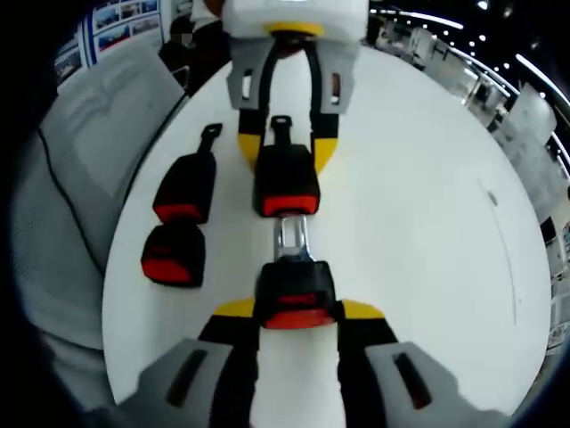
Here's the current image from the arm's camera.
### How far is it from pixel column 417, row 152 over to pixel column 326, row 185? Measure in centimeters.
Roughly 18.3 cm.

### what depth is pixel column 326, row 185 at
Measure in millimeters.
About 189 mm from the camera.

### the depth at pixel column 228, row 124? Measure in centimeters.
The camera is 23.5 cm from pixel column 228, row 124.

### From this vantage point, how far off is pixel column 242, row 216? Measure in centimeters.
16.6 cm from the camera.

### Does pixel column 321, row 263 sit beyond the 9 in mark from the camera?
No.

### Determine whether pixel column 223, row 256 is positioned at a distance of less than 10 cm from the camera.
No.

